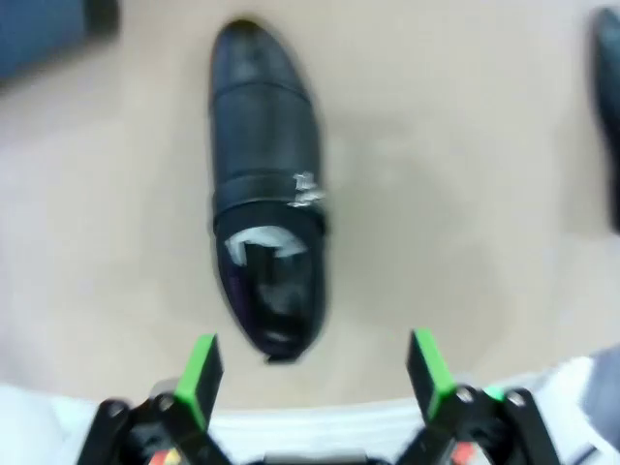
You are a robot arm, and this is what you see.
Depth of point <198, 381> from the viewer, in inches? 4.1 in
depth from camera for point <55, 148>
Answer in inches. 11.5 in
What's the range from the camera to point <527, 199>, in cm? 29.8 cm
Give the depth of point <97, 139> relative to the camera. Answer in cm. 28.9 cm
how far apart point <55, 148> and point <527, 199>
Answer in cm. 48.2 cm
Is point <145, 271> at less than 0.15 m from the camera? No
